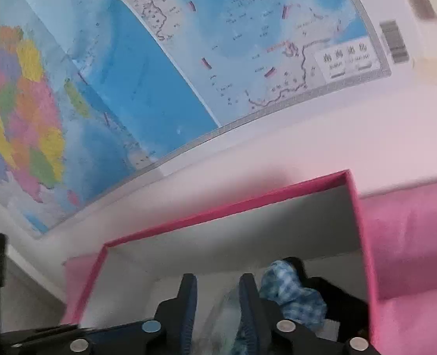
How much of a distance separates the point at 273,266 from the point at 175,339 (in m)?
0.078

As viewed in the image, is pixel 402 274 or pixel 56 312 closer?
pixel 402 274

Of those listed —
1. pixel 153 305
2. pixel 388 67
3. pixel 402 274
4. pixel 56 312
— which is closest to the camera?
pixel 388 67

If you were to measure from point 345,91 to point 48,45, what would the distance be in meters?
0.258

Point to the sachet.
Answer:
(221, 320)

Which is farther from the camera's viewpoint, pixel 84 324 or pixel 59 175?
pixel 59 175

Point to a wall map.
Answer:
(139, 54)

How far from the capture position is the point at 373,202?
0.162m

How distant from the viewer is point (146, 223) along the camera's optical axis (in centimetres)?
30.4

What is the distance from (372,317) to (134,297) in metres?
0.289

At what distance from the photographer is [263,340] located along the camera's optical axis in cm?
6.5

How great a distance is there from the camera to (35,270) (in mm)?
1044

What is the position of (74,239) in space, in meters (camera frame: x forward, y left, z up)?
(0.446, 0.317, -0.124)

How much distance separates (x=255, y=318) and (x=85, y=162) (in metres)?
0.263

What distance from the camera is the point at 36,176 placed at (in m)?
0.326

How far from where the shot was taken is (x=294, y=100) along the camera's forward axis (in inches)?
6.02

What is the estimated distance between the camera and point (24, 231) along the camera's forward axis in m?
0.588

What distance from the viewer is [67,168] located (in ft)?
0.919

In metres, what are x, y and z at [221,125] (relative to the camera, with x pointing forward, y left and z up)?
(0.183, -0.002, 0.041)
